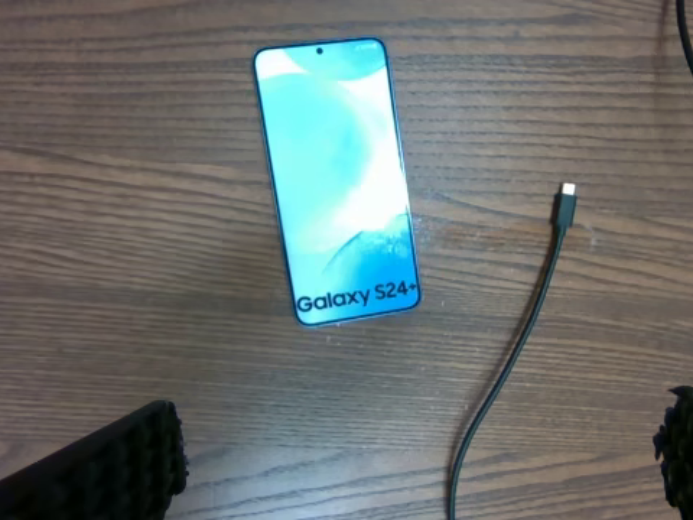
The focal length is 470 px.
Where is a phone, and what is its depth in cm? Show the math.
Pixel: (338, 182)
Edges: (317, 44), (361, 316)
Span in pixels = √((361 - 317)² + (316 - 44)²) = 276 px
True span ≈ 15.5 cm
Distance = focal length · true span / span in pixels = 470 · 15.5 / 276 = 26.4 cm
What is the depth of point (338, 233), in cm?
26.9
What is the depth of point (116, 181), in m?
0.256
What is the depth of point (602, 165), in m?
0.299
